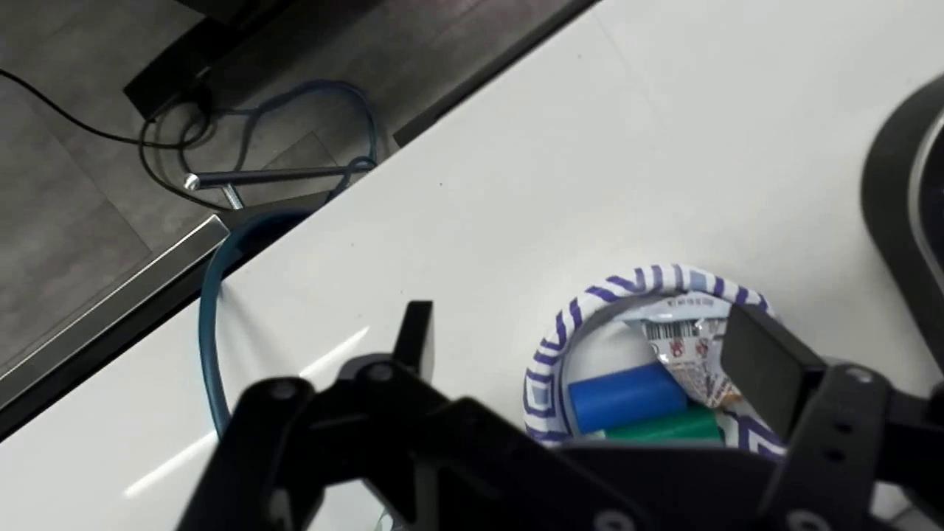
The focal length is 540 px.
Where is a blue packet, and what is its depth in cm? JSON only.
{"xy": [626, 397], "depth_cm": 30.3}
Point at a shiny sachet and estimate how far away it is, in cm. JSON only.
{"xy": [686, 353], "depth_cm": 28.5}
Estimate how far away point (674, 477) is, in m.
0.088
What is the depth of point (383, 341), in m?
0.326
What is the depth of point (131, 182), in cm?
118.1
